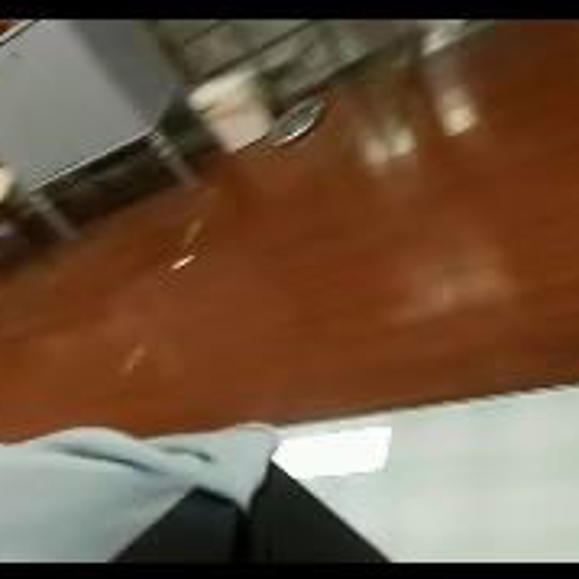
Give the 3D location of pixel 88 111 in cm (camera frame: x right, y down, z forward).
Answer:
(-88.8, -78.8, 328.0)

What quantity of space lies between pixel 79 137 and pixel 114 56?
40.9 cm

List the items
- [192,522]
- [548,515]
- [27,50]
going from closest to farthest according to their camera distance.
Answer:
[192,522] → [548,515] → [27,50]

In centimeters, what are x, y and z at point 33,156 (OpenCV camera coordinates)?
(-120.4, -62.6, 346.4)

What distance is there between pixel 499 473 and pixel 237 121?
2.998 meters

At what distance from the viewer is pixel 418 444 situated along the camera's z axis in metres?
0.689

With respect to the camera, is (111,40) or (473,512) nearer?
(473,512)

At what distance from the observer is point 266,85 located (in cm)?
341.3

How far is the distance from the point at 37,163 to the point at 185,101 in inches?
30.15

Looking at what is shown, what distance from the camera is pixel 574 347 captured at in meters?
1.491

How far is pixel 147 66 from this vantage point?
3.348 meters

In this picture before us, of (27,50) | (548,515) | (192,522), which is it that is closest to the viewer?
(192,522)

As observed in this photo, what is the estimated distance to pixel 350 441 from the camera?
73.4cm

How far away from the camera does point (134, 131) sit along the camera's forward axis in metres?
3.321

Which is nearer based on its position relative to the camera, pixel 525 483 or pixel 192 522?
pixel 192 522

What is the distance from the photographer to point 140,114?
328.9 cm

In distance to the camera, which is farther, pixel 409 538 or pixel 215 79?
pixel 215 79

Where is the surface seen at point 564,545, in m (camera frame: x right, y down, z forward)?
(0.206, 0.192, 0.562)

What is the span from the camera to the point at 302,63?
334.1cm

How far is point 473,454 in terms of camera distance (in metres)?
0.653

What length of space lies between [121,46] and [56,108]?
1.293 ft

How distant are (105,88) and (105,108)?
102mm

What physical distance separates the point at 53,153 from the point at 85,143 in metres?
0.178
